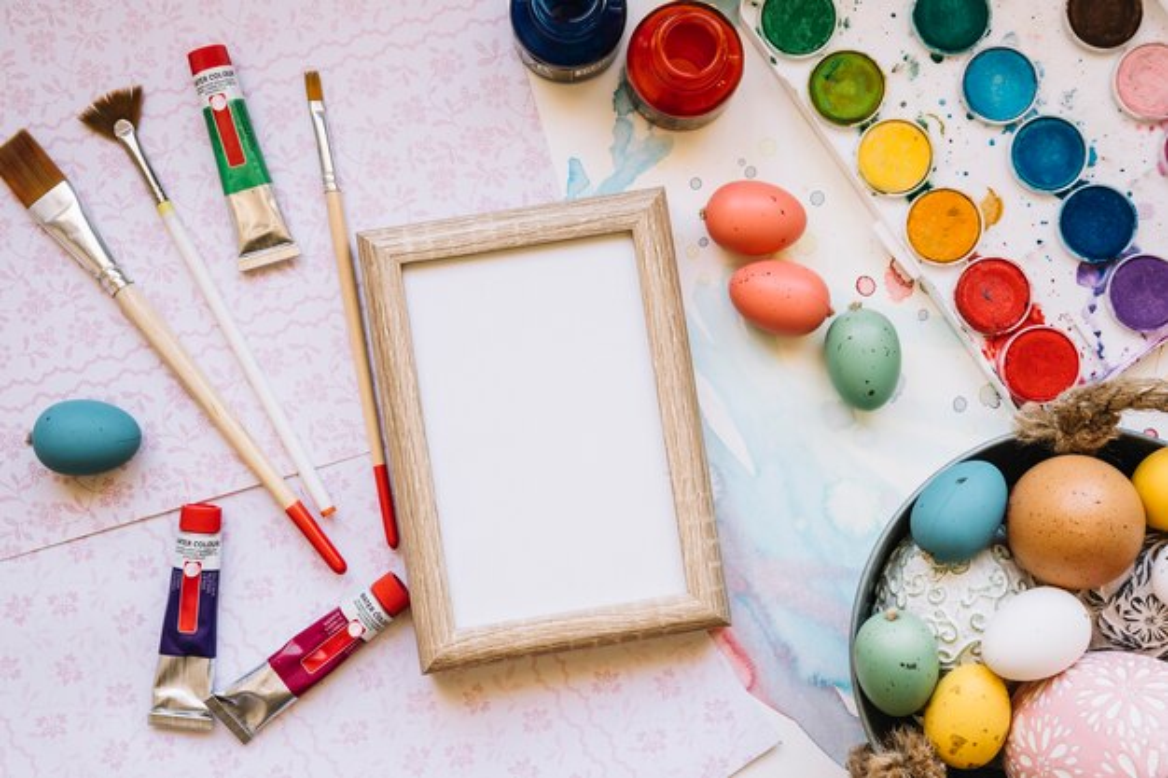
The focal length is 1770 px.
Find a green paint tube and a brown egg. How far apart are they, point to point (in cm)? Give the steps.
Green paint tube: at (239, 161), depth ≈ 68.9 cm
Brown egg: at (1075, 521), depth ≈ 59.7 cm
Gap across the image ≈ 32.8 cm
Depth gap = 68.9 - 59.7 = 9.2 cm
Total distance = √(gap across the image² + depth gap²) = √(32.8² + 9.2²) = 34.1 cm
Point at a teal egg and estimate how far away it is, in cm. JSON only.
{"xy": [84, 437], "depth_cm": 66.9}
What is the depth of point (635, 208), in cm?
67.1
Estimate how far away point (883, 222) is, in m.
0.694
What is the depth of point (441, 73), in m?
0.702
